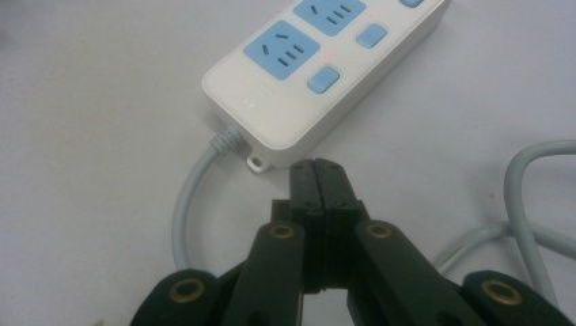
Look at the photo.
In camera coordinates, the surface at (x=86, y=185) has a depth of 18.0cm.
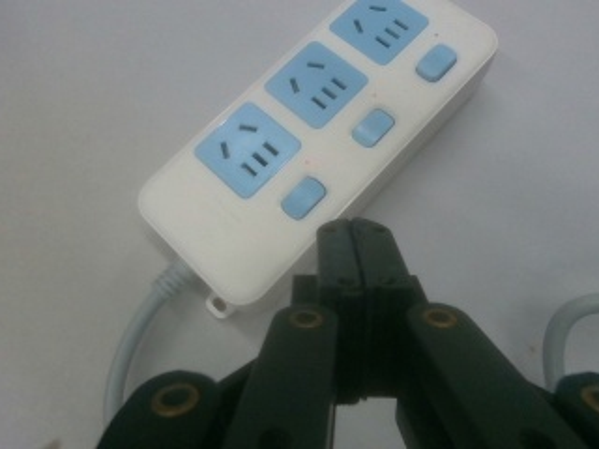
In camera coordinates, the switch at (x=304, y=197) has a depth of 16.3cm.
